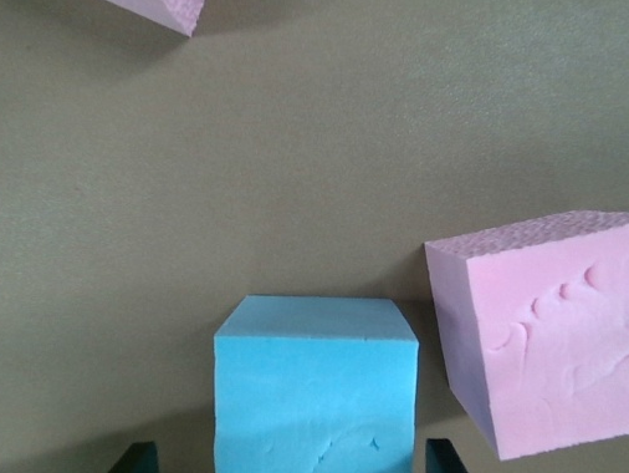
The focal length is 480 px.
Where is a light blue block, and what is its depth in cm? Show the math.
Location: (312, 413)
Opposite edges: (214, 410), (414, 416)
Size in pixels = √((414 − 214)² + (416 − 410)²) = 200 px
Real size ≈ 5.9 cm
Distance from the camera = focal length × real size ÷ size in pixels = 480 × 5.9 ÷ 200 = 14.2 cm
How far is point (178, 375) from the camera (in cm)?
19.9
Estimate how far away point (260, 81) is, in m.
0.183
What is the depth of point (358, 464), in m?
0.143
